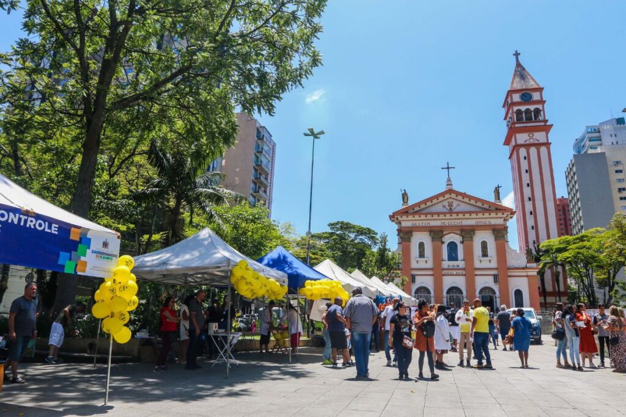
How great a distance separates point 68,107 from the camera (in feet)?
44.8

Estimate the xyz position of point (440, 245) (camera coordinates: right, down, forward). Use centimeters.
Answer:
(1352, 389, 4425)

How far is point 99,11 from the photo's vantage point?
1334 cm

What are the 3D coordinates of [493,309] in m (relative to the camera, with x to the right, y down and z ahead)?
(18.23, 10.27, 42.25)

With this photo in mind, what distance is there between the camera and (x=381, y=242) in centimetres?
4053

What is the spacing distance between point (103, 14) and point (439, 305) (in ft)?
43.9

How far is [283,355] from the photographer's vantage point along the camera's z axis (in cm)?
1287

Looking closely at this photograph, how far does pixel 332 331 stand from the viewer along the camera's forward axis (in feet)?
32.3

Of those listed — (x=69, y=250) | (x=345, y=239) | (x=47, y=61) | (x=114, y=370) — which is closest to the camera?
(x=69, y=250)

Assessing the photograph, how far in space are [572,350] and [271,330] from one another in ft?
28.0

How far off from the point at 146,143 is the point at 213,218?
6.86 meters

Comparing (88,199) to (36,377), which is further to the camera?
(88,199)

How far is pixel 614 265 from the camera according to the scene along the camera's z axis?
44.1m

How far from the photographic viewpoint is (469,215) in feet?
145

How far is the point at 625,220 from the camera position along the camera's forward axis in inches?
987

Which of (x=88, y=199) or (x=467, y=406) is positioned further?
(x=88, y=199)

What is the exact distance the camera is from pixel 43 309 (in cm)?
1606

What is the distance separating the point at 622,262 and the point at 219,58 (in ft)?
130

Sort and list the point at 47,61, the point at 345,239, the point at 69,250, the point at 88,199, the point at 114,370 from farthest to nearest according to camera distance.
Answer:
the point at 345,239
the point at 47,61
the point at 88,199
the point at 114,370
the point at 69,250

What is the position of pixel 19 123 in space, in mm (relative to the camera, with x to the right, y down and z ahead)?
(-8638, -2522, 12297)

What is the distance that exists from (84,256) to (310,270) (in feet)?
29.0

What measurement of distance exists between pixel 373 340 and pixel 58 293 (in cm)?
1112
